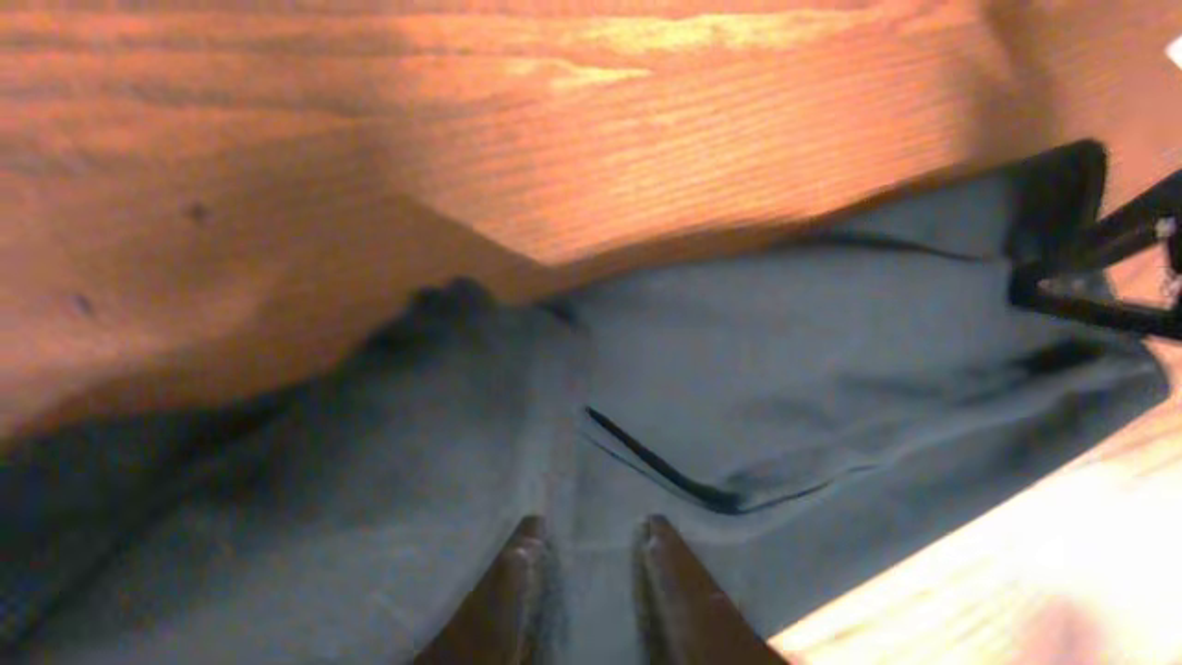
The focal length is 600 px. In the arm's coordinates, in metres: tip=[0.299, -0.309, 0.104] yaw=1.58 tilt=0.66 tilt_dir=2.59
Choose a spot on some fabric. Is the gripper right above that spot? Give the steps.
Fabric: at (795, 370)
Going straight down, the gripper lands at: (466, 465)
Error right in the picture ≈ 0.134 m
Error up in the picture ≈ 0.034 m
Picture right, in the arm's axes = (cos(yaw), sin(yaw)) = (cos(1.58), sin(1.58)) = (-0.009, 1.000)
Picture up, in the arm's axes = (-sin(yaw), cos(yaw)) = (-1.000, -0.009)
Move = error right * picture right + error up * picture up = 0.134 * (-0.009, 1.000) + 0.034 * (-1.000, -0.009) = (-0.035, 0.134) m
Goal = tip + move = (0.299, -0.309) + (-0.035, 0.134) = (0.264, -0.175) m
Distance to move = sqrt((-0.035)^2 + 0.134^2) = 0.138 m
Lined up (within 0.02 m)? 0.138 >= 0.02, so no
